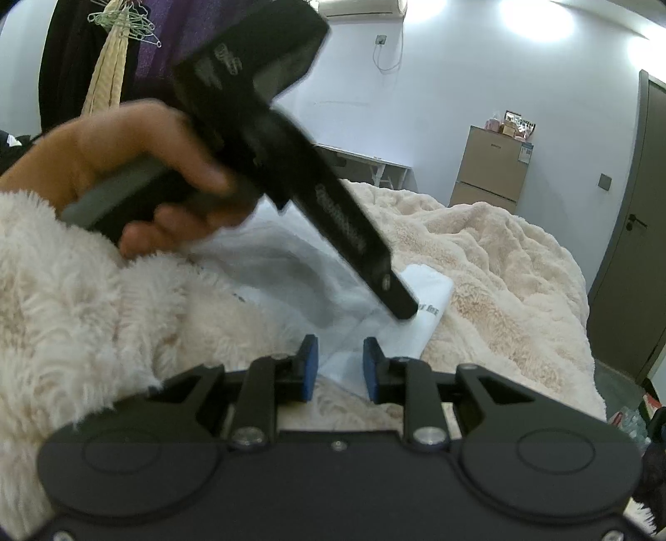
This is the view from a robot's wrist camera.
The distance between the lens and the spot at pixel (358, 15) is 2.249 m.
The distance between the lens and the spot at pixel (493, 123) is 1.560 m.
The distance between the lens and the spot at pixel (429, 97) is 2.105 m.
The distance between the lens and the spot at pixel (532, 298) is 0.588 m.
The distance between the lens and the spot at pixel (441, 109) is 2.074 m.
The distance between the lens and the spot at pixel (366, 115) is 2.461 m.
